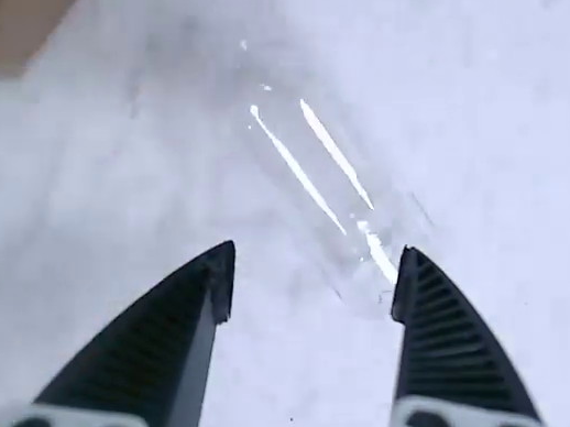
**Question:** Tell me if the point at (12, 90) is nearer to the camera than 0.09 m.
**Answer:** No.

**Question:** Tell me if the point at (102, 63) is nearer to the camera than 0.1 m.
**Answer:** No.

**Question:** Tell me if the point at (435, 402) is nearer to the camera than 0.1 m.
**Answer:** Yes.

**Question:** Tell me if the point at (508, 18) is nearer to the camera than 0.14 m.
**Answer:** No.

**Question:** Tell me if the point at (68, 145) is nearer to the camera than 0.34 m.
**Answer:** Yes.

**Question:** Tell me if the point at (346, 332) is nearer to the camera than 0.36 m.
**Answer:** Yes.

